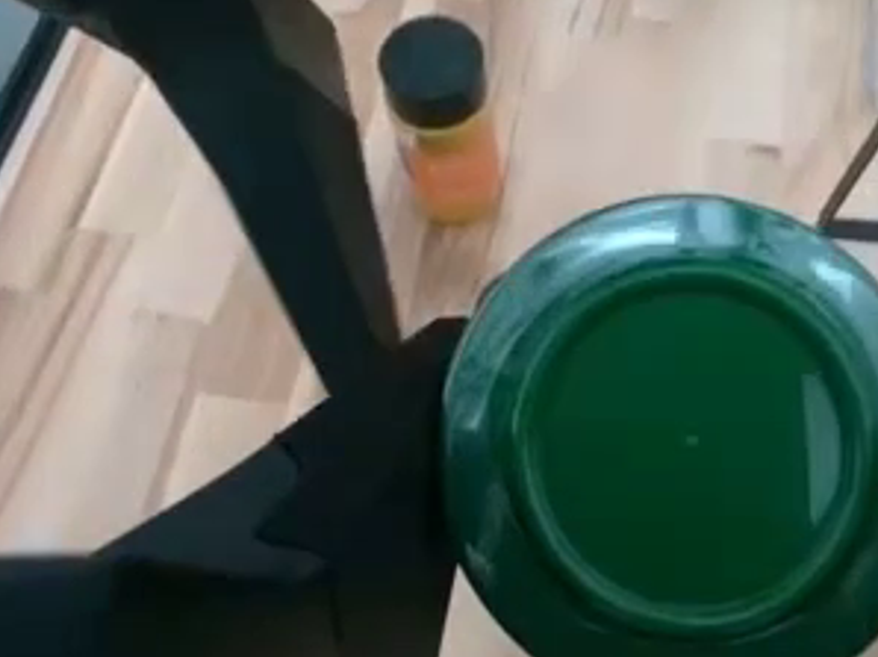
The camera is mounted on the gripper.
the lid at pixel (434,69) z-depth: 39.8 centimeters
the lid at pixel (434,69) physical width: 4.3 centimeters
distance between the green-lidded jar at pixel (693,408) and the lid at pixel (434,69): 33.2 centimeters
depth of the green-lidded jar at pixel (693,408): 8.3 centimeters
